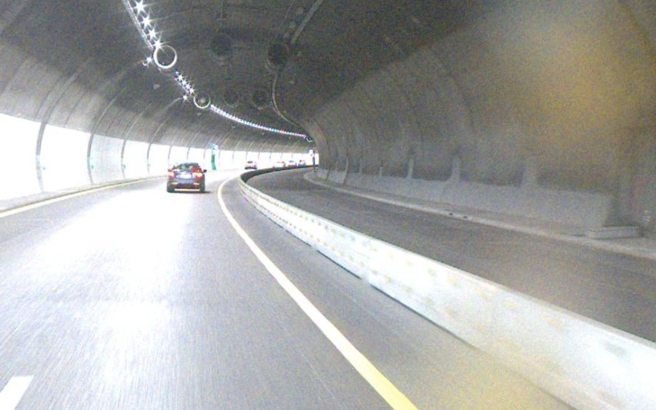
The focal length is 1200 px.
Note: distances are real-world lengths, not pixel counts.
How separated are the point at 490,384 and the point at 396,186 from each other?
49294 millimetres

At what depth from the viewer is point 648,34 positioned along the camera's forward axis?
81.9ft

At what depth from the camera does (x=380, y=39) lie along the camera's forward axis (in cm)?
4727

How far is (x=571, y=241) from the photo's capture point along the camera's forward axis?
81.8ft

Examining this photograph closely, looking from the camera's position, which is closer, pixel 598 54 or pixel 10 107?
pixel 598 54

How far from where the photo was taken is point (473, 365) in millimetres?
9275

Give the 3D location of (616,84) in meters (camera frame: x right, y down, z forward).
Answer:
(6.41, -2.59, 27.63)

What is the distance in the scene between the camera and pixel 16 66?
3968 cm

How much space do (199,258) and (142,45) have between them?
43314mm

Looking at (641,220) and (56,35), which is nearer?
(641,220)

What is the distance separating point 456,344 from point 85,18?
34.8 metres

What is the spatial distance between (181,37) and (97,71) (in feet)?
24.1

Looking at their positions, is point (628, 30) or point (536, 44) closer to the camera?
point (628, 30)

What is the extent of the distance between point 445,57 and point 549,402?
33.8 m

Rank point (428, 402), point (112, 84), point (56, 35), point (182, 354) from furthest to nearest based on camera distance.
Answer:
point (112, 84) → point (56, 35) → point (182, 354) → point (428, 402)

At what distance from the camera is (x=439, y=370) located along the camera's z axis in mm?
9084

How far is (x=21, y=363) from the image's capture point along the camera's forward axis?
346 inches

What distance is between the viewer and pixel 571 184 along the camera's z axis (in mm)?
31443

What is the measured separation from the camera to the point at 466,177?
143 feet

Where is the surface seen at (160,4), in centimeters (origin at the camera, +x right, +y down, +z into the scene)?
(-700, -799, 4964)

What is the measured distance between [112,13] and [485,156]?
15.5 metres

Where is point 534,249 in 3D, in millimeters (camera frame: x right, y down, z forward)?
(3724, 766, 22432)

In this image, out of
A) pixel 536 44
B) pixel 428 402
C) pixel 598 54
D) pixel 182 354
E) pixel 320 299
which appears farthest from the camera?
pixel 536 44
